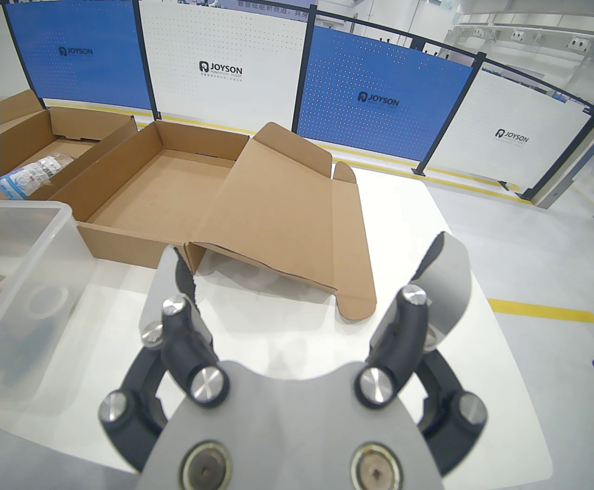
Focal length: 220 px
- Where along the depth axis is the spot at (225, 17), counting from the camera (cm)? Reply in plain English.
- Along the camera's viewing axis, the spot at (225, 17) is 174.3 cm out.
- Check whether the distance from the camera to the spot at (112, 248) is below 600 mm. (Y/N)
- Y.
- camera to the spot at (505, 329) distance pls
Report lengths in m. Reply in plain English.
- The depth of the spot at (505, 329) is 1.182 m.
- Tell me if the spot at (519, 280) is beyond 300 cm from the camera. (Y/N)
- N.
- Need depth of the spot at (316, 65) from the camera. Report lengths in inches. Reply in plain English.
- From where the picture was taken, the spot at (316, 65) is about 76.8 in away.
